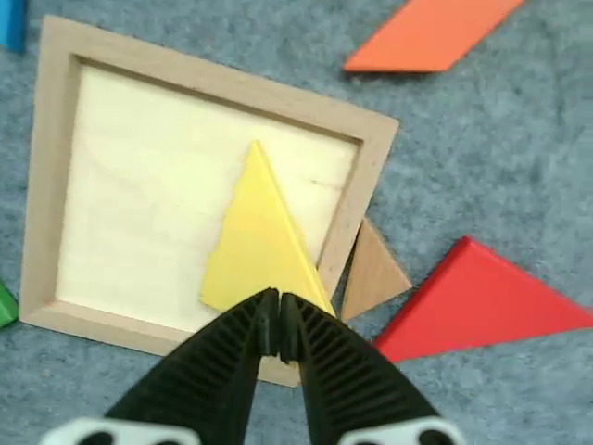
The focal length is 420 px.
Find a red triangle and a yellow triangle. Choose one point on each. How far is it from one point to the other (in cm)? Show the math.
Red triangle: pixel (473, 298), depth ≈ 16.4 cm
Yellow triangle: pixel (255, 251), depth ≈ 15.9 cm
Gap across the image ≈ 8.7 cm
Depth gap = 16.4 - 15.9 = 0.5 cm
Distance = √(gap across the image² + depth gap²) = √(8.7² + 0.5²) = 8.7 cm
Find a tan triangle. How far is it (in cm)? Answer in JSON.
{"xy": [371, 273], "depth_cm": 16.1}
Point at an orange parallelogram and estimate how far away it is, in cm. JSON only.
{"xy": [431, 32], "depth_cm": 13.2}
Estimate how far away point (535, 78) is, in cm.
14.5
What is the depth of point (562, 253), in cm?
16.6
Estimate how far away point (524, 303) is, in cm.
16.4
